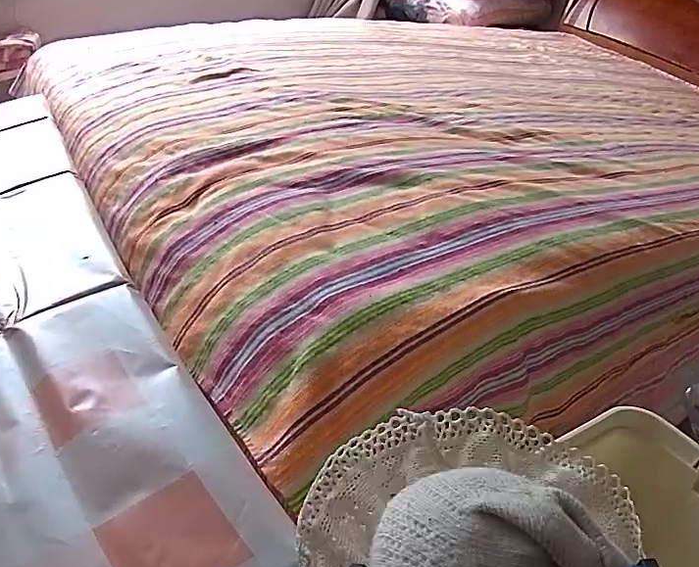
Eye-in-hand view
Which is further off, the point at (621, 123) or the point at (381, 409)? the point at (621, 123)
Please report the distance between the lens and the point at (285, 381). 34.8 centimetres
Is the point at (447, 561) more in the foreground than the point at (322, 190)? (yes/no) yes
